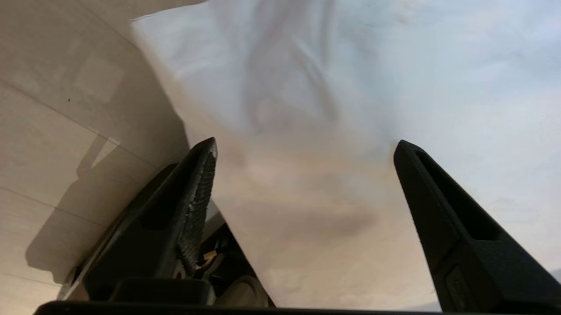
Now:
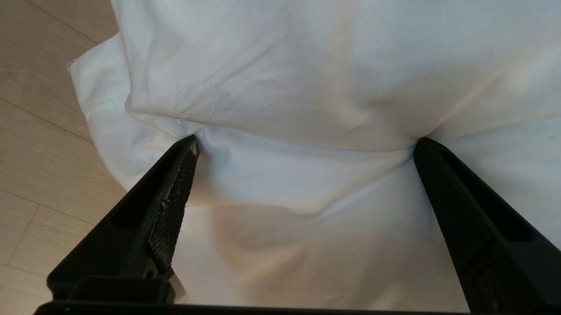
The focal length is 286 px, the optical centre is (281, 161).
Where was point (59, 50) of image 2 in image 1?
out of view
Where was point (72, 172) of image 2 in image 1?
[1, 131]
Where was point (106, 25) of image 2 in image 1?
out of view
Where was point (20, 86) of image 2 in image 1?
out of view
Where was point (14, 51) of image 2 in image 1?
out of view
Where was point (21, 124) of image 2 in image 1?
out of view
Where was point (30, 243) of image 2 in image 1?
out of view
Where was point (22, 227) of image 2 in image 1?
out of view
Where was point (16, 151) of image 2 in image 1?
out of view
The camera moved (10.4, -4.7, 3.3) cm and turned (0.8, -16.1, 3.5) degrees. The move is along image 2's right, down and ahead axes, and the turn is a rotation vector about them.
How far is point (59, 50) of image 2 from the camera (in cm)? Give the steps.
In image 1: out of view, so can't triangulate
Estimated depth ≈ 54.7 cm
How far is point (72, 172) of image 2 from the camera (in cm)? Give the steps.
In image 1: (1, 131)
Lens distortion: small
Corrected for the turn = (1, 131) rotated by (-0.8, 16.1, -3.5) degrees = (126, 152)
Shift in x = 126 − 72 = 54 px
Pixels from centre = 126 − 281 = -155 px
Depth = (focal length × move right − pixels from centre × move ahead) ÷ shift = (286 × 10.4 − (-155) × 3.3) ÷ 54 = (2974.4 − (-511.5)) ÷ 54 = 3485.9 ÷ 54 = 64.6 cm
